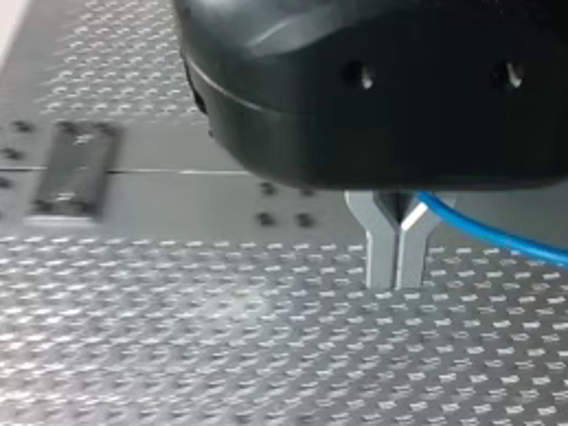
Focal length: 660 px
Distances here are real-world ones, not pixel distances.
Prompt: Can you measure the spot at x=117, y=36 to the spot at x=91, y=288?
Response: 275 millimetres

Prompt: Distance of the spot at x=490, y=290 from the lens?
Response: 458 millimetres

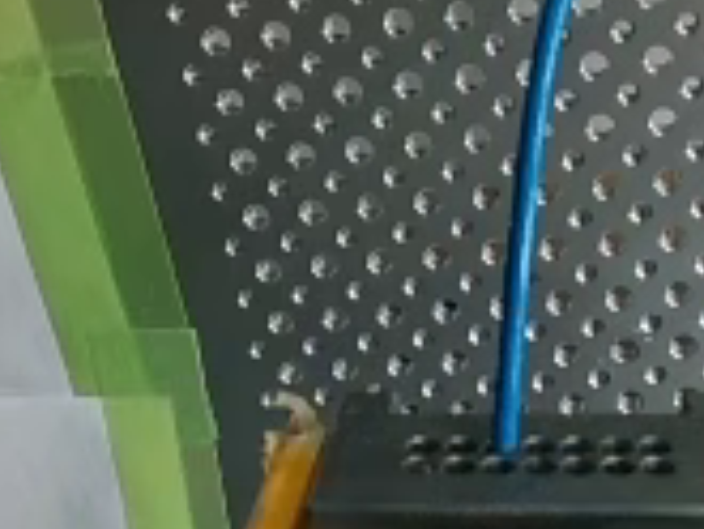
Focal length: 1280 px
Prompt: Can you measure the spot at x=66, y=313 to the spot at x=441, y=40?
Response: 172 millimetres

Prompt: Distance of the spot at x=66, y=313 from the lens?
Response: 478 millimetres

